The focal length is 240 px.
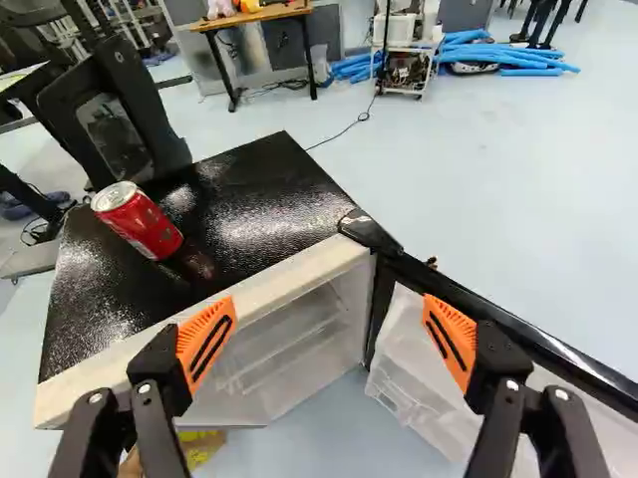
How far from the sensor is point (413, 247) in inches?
51.01

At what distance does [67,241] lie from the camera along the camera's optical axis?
395mm

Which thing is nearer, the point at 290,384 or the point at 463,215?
the point at 290,384

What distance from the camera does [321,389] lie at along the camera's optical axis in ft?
3.013

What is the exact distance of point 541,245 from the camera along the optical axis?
1.229 meters

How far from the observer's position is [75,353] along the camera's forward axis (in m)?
0.283

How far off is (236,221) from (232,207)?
3.8 centimetres

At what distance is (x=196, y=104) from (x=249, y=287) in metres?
3.315

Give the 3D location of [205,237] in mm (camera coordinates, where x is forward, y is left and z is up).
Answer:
(378, 197, 21)

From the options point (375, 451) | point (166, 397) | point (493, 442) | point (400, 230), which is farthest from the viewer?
point (400, 230)

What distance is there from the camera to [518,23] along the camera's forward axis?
11.222ft

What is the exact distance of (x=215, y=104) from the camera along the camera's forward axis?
2.702m

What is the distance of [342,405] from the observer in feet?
2.890

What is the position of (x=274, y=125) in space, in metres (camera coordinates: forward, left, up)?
(2.256, 0.519, 1.189)

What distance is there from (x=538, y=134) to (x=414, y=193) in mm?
1216

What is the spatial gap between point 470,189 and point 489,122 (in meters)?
0.916

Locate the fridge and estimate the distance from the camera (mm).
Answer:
(264, 289), 308 mm

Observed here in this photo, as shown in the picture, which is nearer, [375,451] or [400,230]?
[375,451]
